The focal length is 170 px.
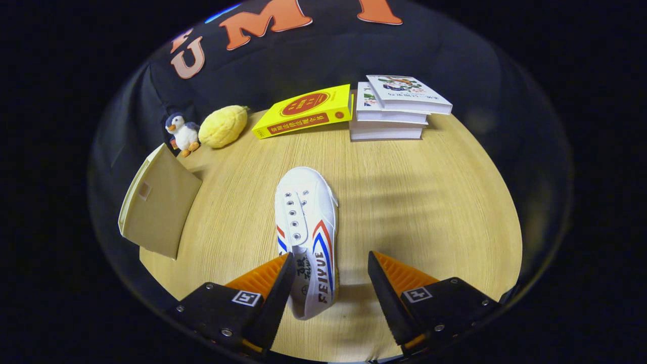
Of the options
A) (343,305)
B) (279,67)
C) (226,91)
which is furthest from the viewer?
(226,91)

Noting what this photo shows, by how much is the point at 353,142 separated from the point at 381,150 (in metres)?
0.065

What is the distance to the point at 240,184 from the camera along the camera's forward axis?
12.86 inches

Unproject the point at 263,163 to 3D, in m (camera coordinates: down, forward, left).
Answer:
(-0.066, 0.355, 0.148)

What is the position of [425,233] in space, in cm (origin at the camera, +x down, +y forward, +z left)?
(7.5, 20.3, -14.1)

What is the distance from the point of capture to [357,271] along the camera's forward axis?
0.192 m

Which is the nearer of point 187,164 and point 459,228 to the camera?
point 459,228

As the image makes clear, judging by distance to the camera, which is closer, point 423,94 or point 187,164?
point 423,94

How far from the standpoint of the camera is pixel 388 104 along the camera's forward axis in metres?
0.279

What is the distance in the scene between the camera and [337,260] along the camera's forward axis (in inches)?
8.13

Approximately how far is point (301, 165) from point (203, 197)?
26.9 centimetres

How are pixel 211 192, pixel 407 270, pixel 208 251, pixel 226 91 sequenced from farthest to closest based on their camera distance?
pixel 226 91, pixel 211 192, pixel 208 251, pixel 407 270

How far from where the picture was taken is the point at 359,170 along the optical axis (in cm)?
29.5

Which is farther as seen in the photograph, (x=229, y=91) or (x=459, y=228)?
(x=229, y=91)

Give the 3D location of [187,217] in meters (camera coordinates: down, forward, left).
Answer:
(0.084, 0.302, 0.357)

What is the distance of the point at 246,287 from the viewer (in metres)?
0.080

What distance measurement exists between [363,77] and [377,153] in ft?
1.385

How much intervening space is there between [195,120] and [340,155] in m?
1.025

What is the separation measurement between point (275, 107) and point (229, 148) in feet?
0.677

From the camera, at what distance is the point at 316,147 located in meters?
0.353

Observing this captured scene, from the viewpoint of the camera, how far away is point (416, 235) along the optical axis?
205 mm

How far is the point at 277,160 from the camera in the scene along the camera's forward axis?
35.2 cm

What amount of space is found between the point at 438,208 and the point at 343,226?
0.156 meters
